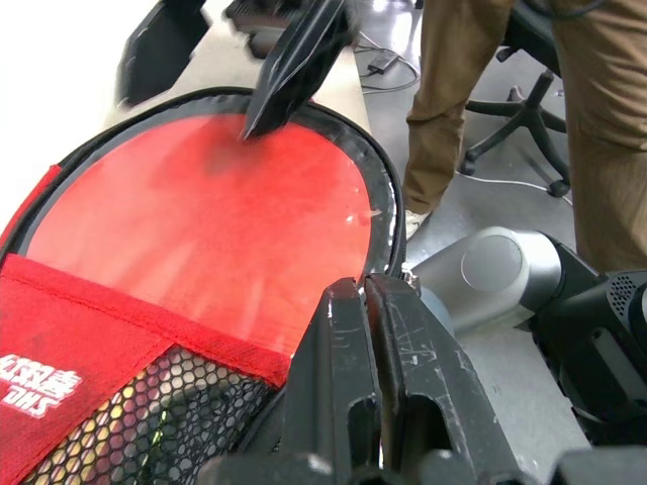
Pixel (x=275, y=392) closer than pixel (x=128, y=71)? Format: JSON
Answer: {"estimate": true}
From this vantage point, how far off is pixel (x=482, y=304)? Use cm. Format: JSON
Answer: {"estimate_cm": 32.2}
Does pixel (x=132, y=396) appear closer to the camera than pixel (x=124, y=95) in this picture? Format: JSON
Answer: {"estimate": true}
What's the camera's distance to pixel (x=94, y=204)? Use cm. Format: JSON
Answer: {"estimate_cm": 17.5}
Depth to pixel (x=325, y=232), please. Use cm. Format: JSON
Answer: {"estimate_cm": 17.6}
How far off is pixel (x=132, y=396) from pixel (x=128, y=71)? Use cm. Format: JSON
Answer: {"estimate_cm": 14.2}
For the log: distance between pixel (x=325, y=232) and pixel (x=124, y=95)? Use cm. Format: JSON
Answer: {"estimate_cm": 11.2}
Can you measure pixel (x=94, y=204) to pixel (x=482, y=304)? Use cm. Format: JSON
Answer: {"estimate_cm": 28.2}
